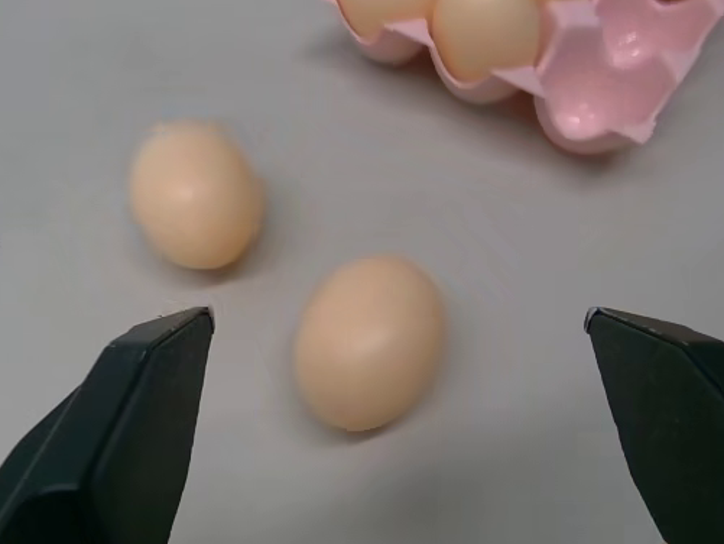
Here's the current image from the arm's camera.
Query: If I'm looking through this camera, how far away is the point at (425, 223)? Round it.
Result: 0.19m
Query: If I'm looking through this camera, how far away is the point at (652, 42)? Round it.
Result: 0.24m
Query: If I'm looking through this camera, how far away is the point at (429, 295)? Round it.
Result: 0.15m
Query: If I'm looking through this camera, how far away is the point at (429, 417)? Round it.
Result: 0.15m
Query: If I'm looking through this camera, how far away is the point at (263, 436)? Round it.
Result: 0.15m
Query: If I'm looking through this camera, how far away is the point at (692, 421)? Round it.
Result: 0.07m
